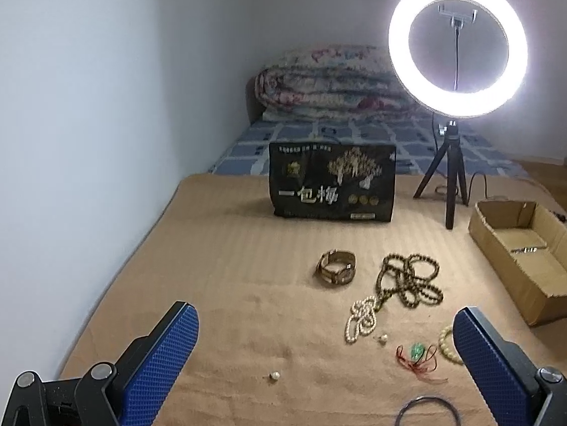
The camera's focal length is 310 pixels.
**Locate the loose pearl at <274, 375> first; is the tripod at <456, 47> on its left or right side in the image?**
Right.

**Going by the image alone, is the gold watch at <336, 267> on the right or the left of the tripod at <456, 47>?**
Left.

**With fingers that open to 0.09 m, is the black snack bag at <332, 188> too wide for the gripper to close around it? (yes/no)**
Yes.

